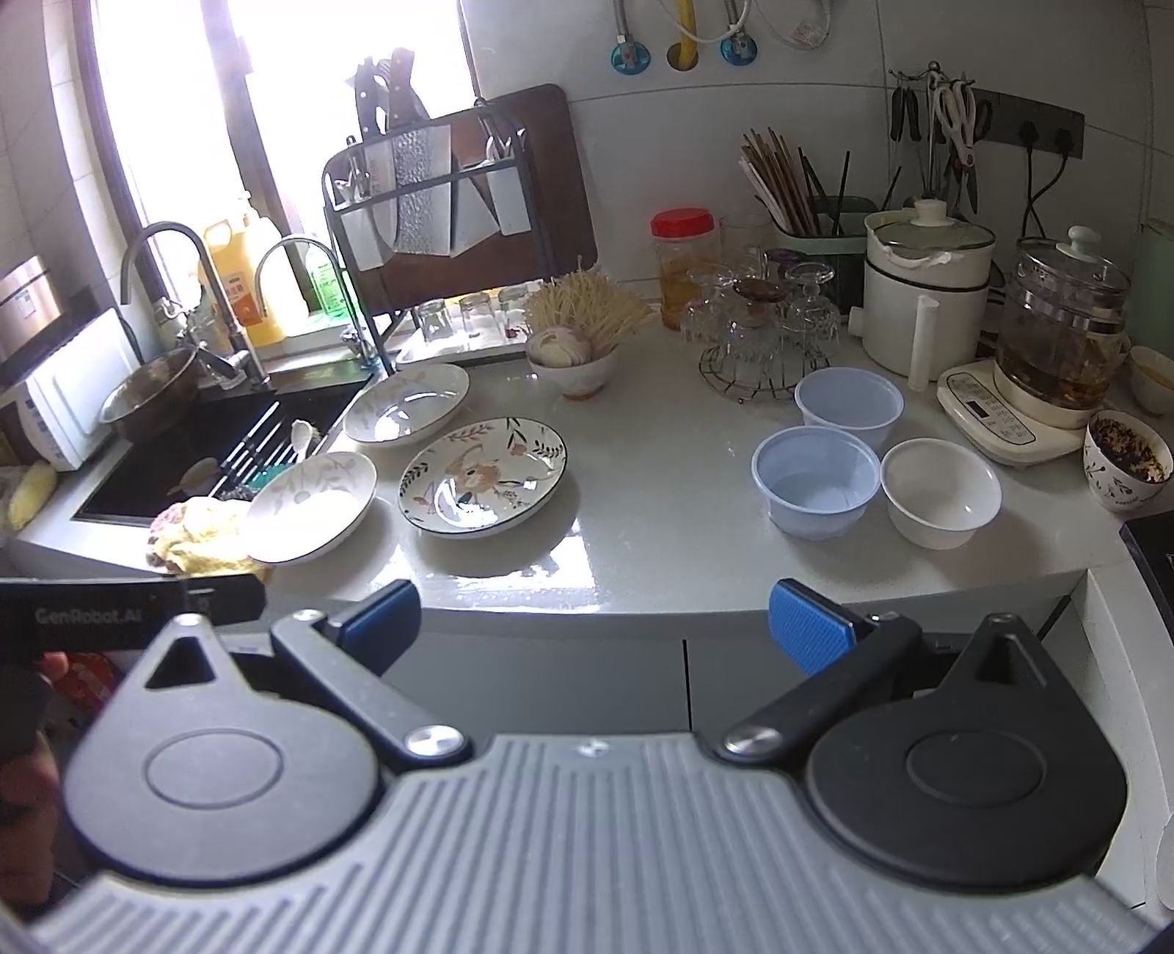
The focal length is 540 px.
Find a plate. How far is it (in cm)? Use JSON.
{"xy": [486, 475], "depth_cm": 57.9}
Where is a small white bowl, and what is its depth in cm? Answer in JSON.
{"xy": [943, 492], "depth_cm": 44.6}
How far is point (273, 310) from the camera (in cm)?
95.1
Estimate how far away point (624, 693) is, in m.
0.510
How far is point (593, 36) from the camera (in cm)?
62.0
